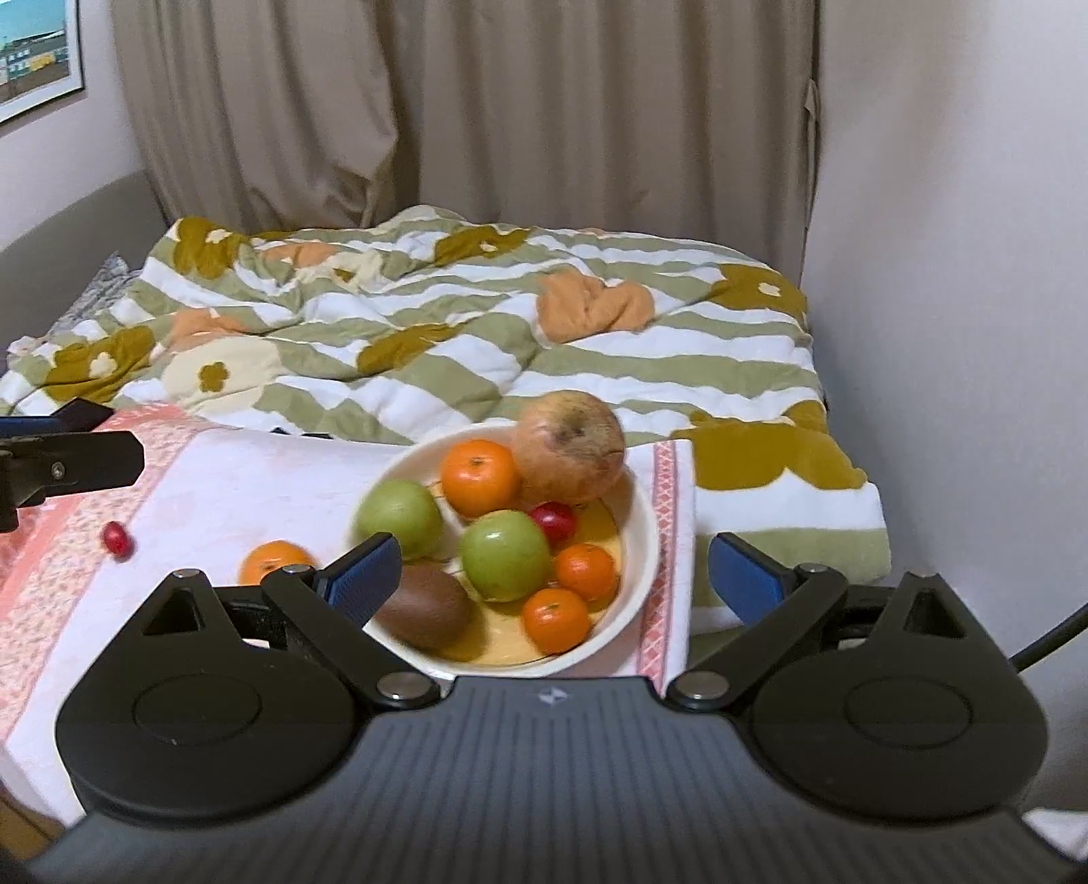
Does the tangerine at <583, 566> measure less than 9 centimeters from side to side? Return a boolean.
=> True
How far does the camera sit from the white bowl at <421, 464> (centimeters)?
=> 36.2 centimeters.
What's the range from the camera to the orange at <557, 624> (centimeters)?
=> 25.9 centimeters.
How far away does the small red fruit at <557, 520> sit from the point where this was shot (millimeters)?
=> 318 millimeters.
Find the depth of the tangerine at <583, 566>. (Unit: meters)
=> 0.282 meters.
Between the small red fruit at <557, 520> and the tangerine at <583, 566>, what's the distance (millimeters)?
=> 44 millimeters.
